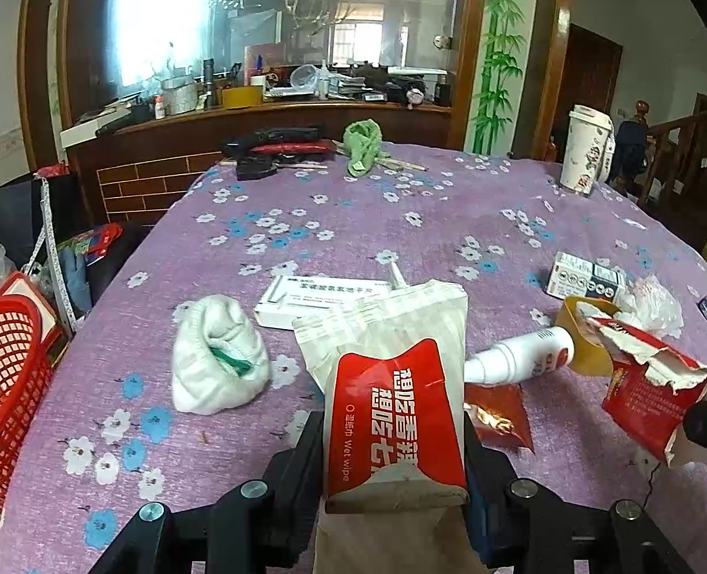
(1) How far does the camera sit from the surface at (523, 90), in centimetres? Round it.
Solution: about 89 cm
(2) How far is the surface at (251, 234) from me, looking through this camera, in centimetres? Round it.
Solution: about 38 cm
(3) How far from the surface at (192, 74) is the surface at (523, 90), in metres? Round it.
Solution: about 1.00 m
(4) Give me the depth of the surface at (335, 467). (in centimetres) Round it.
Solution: about 9 cm
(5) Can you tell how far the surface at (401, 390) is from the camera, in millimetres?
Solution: about 108 mm
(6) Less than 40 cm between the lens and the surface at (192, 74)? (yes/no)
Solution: no
